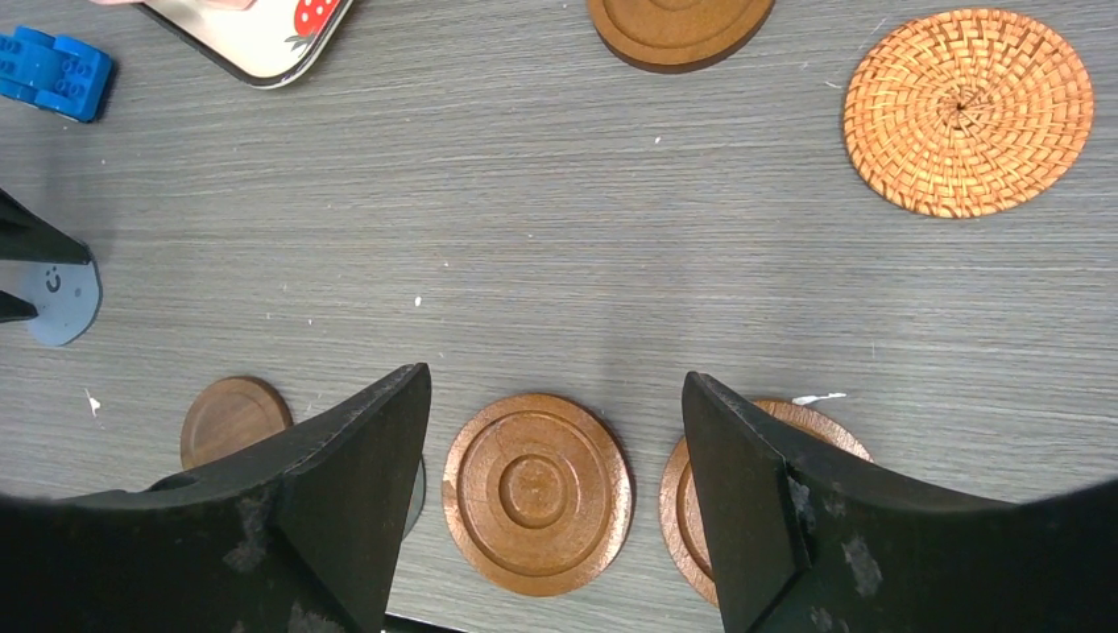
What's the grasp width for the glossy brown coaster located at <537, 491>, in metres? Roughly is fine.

approx. 0.11 m

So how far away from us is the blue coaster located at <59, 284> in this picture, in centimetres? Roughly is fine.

approx. 44 cm

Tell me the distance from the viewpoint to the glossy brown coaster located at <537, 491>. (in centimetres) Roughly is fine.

approx. 32 cm

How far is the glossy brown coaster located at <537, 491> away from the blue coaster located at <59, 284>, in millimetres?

approx. 418 mm

